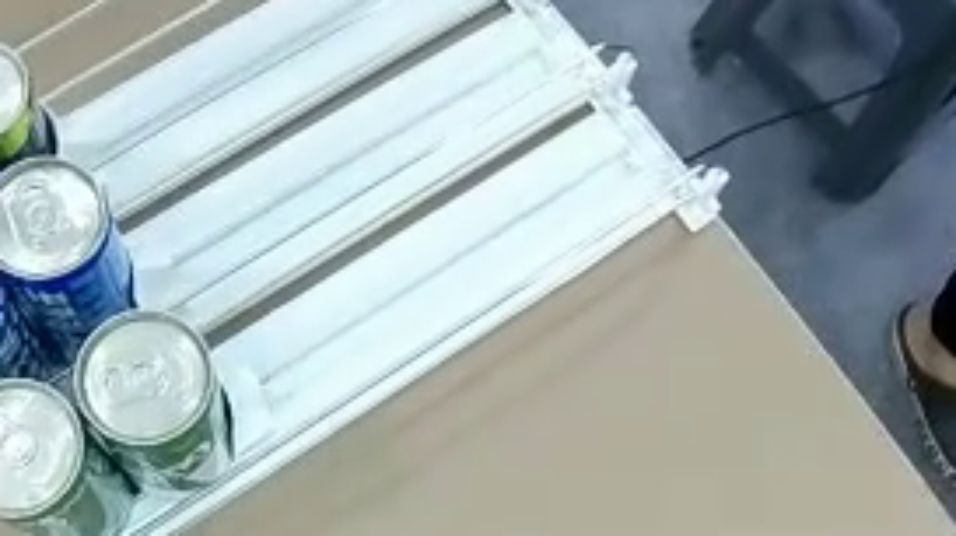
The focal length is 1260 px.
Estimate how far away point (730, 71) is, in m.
1.70
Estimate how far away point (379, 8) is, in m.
0.67
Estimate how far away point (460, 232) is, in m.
0.63
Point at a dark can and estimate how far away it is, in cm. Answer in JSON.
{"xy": [50, 232], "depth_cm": 47.6}
